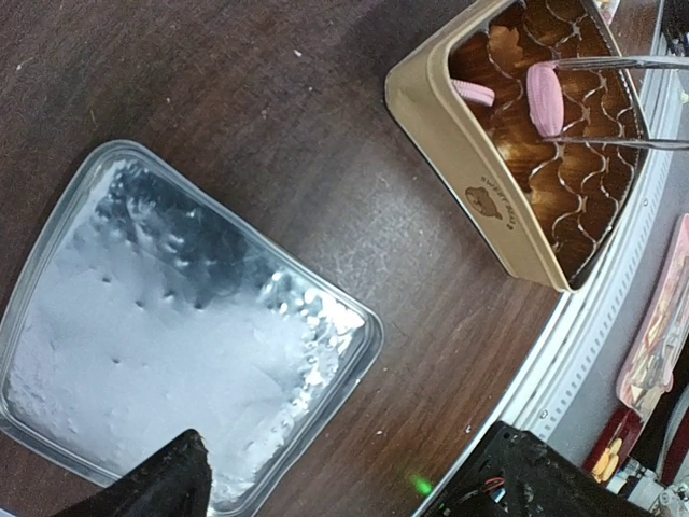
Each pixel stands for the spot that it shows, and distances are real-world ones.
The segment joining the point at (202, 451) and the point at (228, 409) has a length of 10.5 cm.
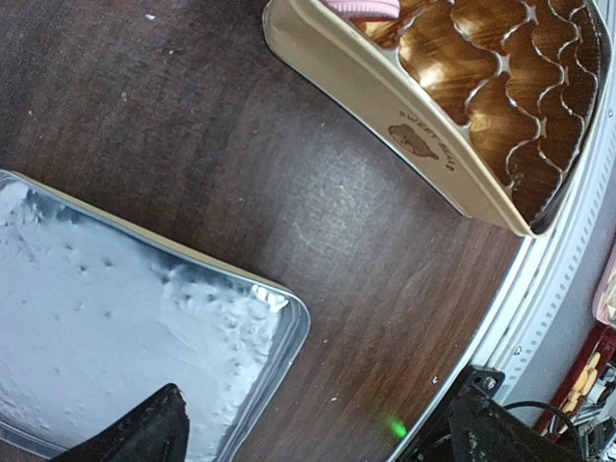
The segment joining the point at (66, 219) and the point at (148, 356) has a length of 8.3 cm.
